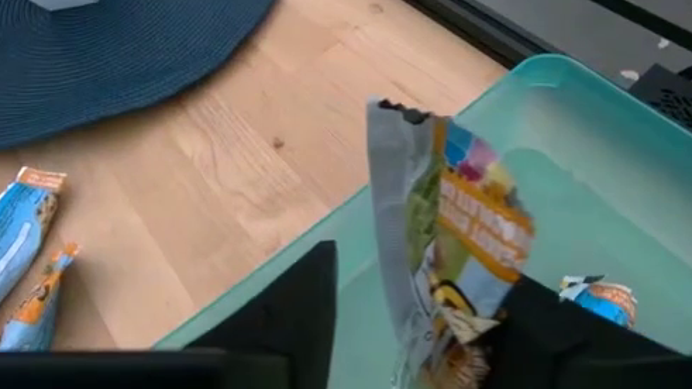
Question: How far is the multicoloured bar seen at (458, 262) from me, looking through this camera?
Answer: 8cm

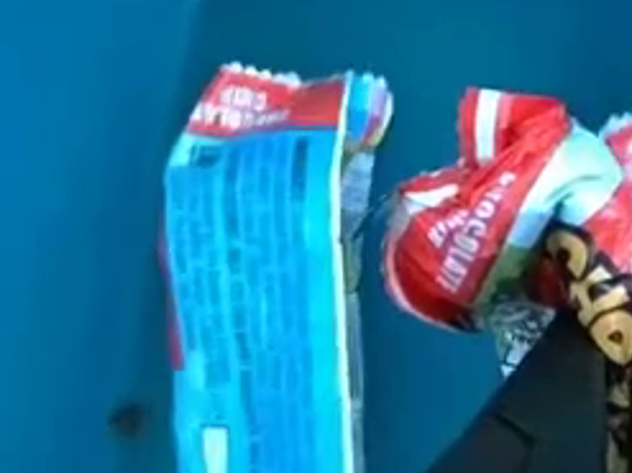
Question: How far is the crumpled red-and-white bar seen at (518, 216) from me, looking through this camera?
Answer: 10cm

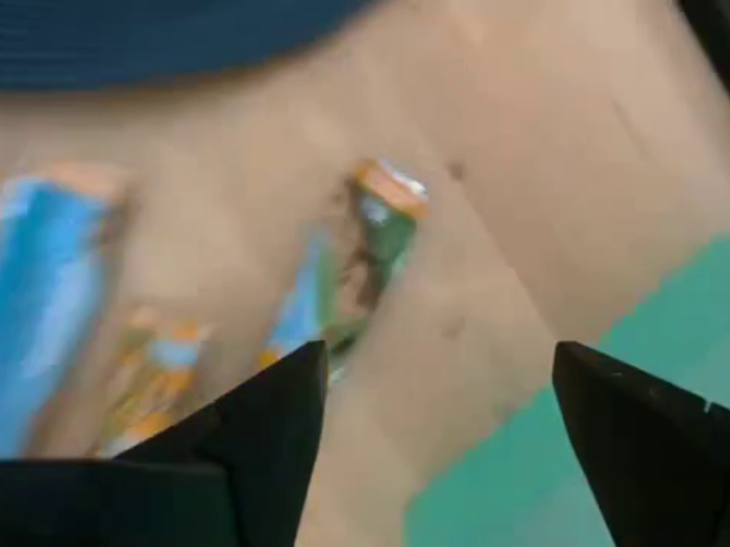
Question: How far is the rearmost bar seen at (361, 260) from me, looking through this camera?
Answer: 20cm

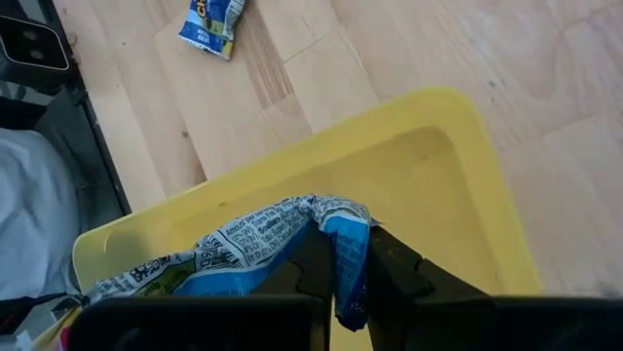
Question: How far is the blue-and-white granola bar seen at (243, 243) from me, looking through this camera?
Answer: 10cm

